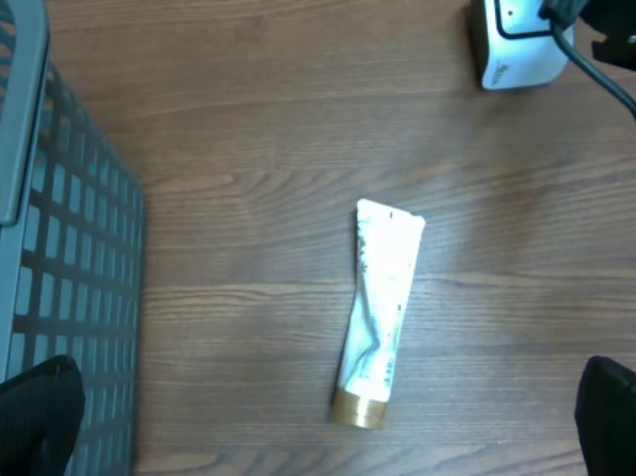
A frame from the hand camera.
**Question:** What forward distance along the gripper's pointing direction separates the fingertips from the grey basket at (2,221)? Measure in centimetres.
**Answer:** about 13.1 cm

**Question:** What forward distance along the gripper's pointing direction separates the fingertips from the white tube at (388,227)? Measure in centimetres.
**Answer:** about 34.7 cm

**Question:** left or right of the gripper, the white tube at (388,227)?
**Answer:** right

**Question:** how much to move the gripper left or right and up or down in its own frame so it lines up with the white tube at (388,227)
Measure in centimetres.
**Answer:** right: 6.6 cm, down: 14.4 cm

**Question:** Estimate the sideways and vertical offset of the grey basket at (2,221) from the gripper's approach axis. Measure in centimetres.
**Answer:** left: 15.5 cm, down: 3.0 cm

